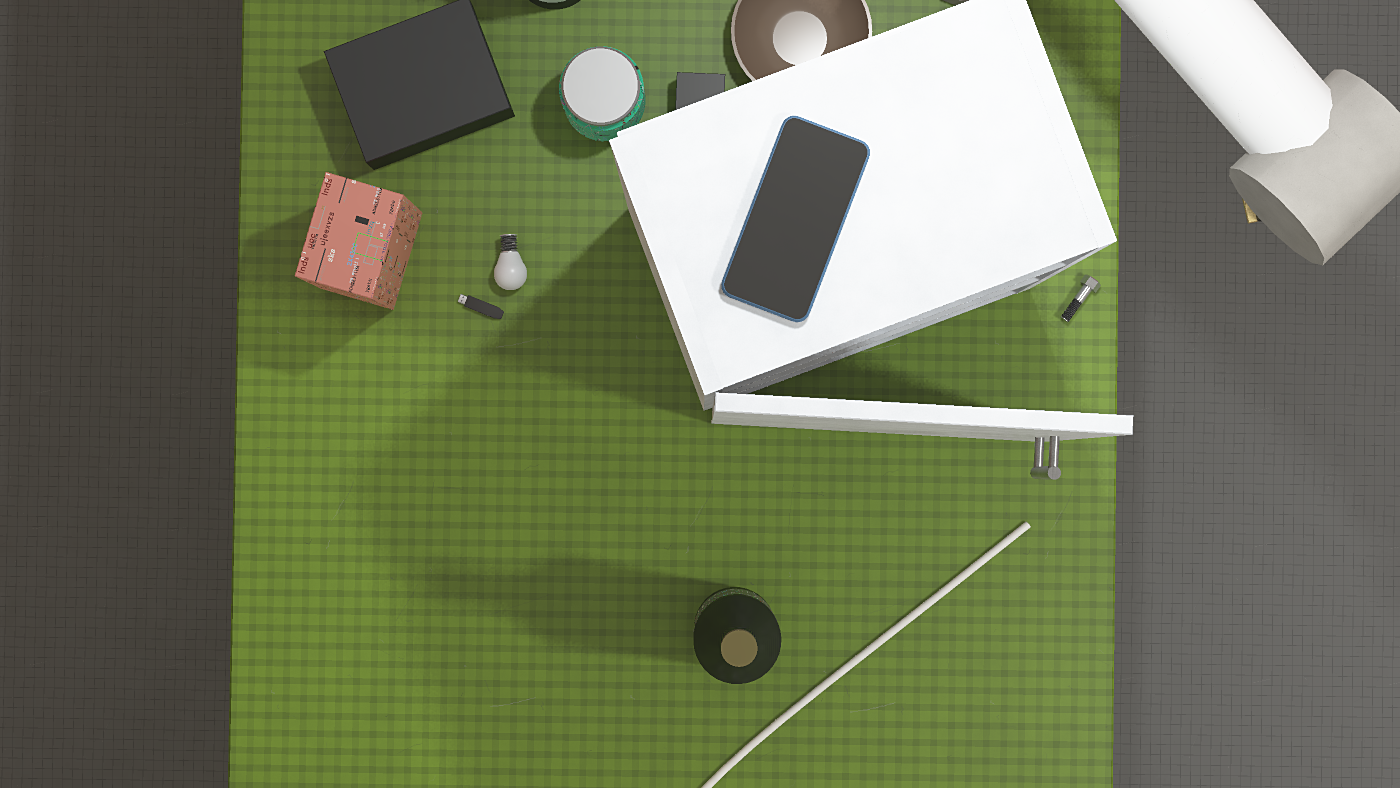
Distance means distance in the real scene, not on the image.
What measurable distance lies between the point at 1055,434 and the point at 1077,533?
1.343 ft

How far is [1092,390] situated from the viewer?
102.96 inches

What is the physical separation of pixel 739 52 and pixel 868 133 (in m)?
0.536

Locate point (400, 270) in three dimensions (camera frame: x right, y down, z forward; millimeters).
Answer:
(-275, -113, 2582)

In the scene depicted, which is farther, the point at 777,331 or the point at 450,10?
the point at 450,10

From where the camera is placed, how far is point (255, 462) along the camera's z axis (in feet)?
8.575

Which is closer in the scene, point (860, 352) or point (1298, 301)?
point (860, 352)

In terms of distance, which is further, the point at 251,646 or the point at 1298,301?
the point at 1298,301

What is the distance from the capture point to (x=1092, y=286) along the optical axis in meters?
2.602

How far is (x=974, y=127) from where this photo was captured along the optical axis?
2072mm

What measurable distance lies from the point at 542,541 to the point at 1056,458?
551 millimetres

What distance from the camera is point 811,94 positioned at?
2072mm

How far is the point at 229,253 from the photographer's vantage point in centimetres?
331.0

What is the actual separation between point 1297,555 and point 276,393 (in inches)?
51.39

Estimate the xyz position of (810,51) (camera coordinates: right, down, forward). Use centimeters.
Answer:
(10.3, -31.9, 262.0)

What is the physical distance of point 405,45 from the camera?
2.559 metres

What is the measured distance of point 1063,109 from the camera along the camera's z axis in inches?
81.56

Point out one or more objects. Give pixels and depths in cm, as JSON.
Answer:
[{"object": "box", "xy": [419, 83], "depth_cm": 255.8}, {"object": "bottle", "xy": [736, 635], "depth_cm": 230.9}]
